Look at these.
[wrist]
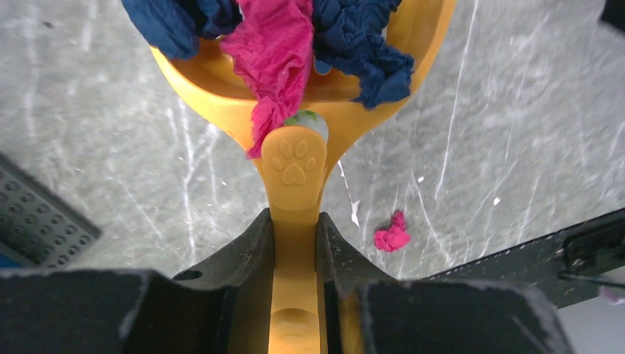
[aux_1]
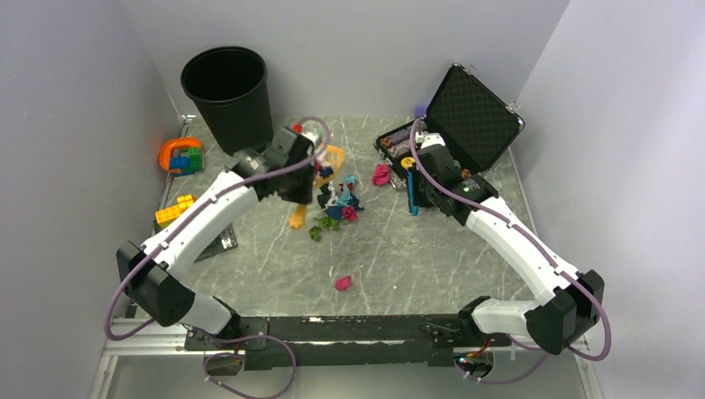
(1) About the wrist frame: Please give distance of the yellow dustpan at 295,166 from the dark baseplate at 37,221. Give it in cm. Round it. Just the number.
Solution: 33
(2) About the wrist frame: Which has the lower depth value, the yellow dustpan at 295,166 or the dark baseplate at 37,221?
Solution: yellow dustpan
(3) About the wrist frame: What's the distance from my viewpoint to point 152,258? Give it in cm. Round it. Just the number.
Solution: 36
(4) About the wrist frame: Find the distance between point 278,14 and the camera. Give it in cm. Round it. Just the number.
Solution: 9
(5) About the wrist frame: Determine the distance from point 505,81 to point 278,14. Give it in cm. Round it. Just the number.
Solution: 34
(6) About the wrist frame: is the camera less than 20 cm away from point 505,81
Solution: Nope.
